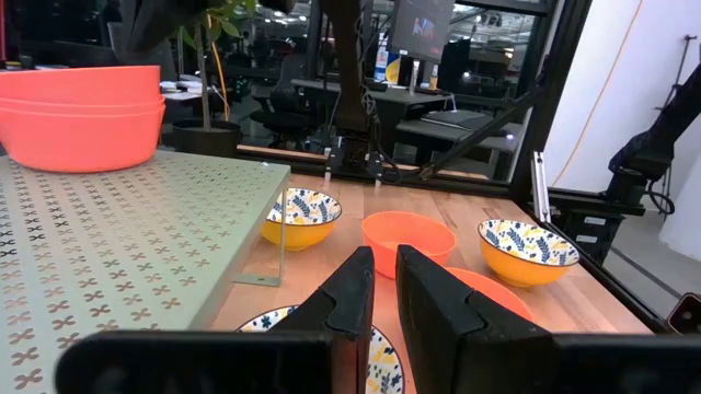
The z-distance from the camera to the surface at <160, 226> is 21 centimetres.
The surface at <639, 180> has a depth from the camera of 67 centimetres.
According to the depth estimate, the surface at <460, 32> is 303 centimetres from the camera.
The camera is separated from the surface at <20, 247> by 17 centimetres.
